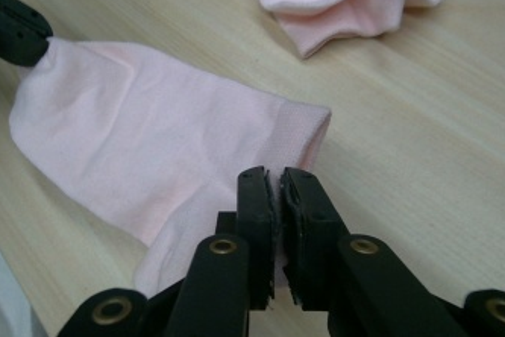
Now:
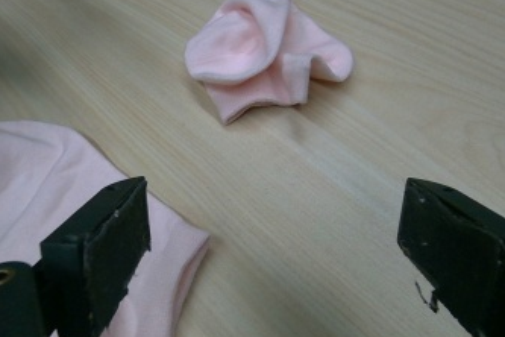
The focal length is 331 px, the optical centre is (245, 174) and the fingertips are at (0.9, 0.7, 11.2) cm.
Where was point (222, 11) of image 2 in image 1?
out of view
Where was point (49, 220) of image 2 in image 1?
[139, 135]
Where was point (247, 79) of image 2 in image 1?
[330, 7]
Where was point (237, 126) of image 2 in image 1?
[315, 60]
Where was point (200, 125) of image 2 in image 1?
[276, 60]
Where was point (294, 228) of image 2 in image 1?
[386, 161]
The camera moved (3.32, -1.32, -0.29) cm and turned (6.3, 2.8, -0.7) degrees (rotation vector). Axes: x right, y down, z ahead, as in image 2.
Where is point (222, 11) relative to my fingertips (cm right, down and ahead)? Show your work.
In image 1: out of view, so can't triangulate
Estimated depth ≈ 21.1 cm
Right of the camera = (x - centre x) * depth / focal length = (222 - 245) * 21.1 / 331 = -1.5 cm
Down from the camera = (y - centre y) * depth / focal length = (11 - 174) * 21.1 / 331 = -10.4 cm
Offset = (right, down, depth) - fingertips = (-1.5, -10.4, 21.1) - (0.9, 0.7, 11.2) = (-2.4, -11.1, 9.9) cm
Between the fingers? no
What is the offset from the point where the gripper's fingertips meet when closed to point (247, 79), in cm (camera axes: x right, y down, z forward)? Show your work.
In image 1: (330, 7)
Lens distortion: small
Corrected for the turn = (330, 7) rotated by (-6.3, -2.8, 0.7) degrees = (311, 53)
Parallax in x = 311 - 247 = 64 px
Pixels from centre = 311 - 245 = 66 px
Depth = (focal length * move right - pixels from centre * move ahead) / parallax = (331 * 3.32 - 66 * (-0.29)) / 64 = (1098.92 - (-19.14)) / 64 = 1118.06 / 64 = 17.5 cm
Right of the camera = (x - centre x) * depth / focal length = (247 - 245) * 17.5 / 331 = 0.1 cm
Down from the camera = (y - centre y) * depth / focal length = (79 - 174) * 17.5 / 331 = -5.0 cm
Offset = (right, down, depth) - fingertips = (0.1, -5.0, 17.5) - (0.9, 0.7, 11.2) = (-0.8, -5.7, 6.3) cm
Between the fingers? no
